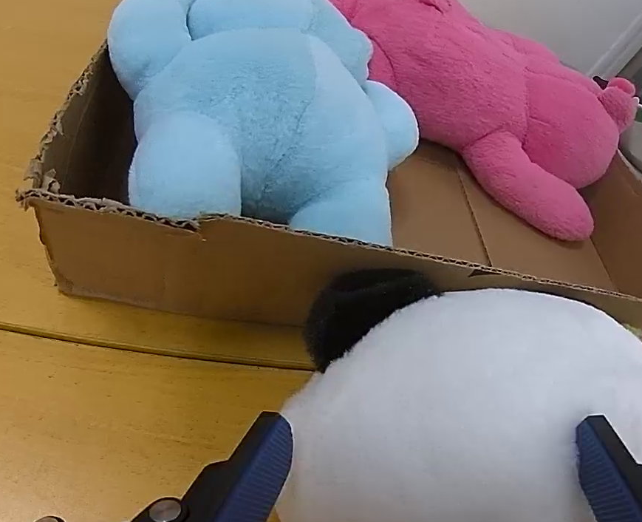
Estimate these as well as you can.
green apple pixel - can't see any green apple
the cardboard box located at (252,263) distance to camera - 16.5 cm
blue plush pixel - (258,115)
